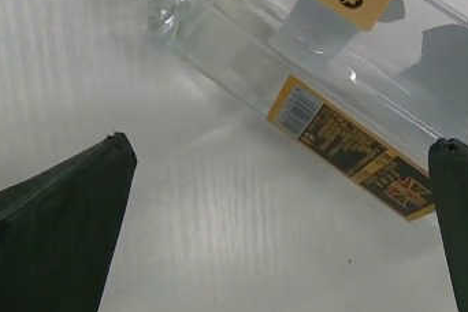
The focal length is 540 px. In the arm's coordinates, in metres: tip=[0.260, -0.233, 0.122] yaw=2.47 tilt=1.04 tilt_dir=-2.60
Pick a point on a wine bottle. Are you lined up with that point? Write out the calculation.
Wine bottle: at (397, 92)
Spot straight below the gripper: (166, 139)
Error right in the picture ≈ 0.042 m
Error up in the picture ≈ 0.018 m
Picture right, in the arm's axes = (cos(yaw), sin(yaw)) = (cos(2.47), sin(2.47)) = (-0.783, 0.622)
Picture up, in the arm's axes = (-sin(yaw), cos(yaw)) = (-0.622, -0.783)
Move = error right × picture right + error up × picture up = 0.042 × (-0.783, 0.622) + 0.018 × (-0.622, -0.783) = (-0.044, 0.012) m
Goal = tip + move = (0.260, -0.233) + (-0.044, 0.012) = (0.216, -0.221) m
Distance to move = √((-0.044)² + 0.012²) = 0.046 m
Lined up (within 0.02 m)? 0.046 ≥ 0.02, so no
